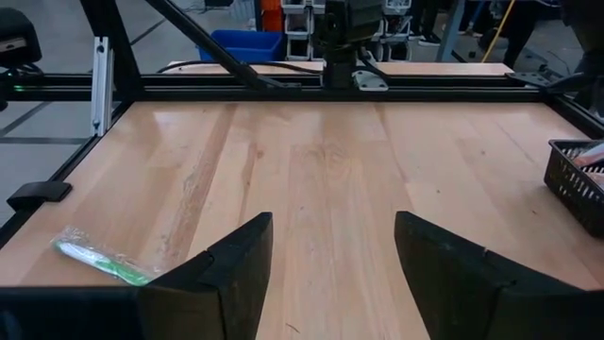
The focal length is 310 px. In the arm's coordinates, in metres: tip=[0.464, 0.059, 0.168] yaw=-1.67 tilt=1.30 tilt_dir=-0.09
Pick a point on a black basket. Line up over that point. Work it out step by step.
Black basket: pixel (579, 193)
Where the gripper would land: below the picture
Gap right in the picture ~ 0.273 m
Gap up in the picture ~ 0.164 m
Picture right, in the arm's axes = (cos(yaw), sin(yaw)) = (cos(-1.67), sin(-1.67)) = (-0.099, -0.995)
Picture up, in the arm's axes = (-sin(yaw), cos(yaw)) = (0.995, -0.099)
Move = gap right * picture right + gap up * picture up = 0.273 * (-0.099, -0.995) + 0.164 * (0.995, -0.099) = (0.136, -0.288) m
Target = tip + move = (0.464, 0.059) + (0.136, -0.288) = (0.600, -0.229) m
Distance to move = sqrt(0.136**2 + (-0.288)**2) = 0.318 m
Lined up before the move (within 0.02 m)? 0.318 >= 0.02, so no
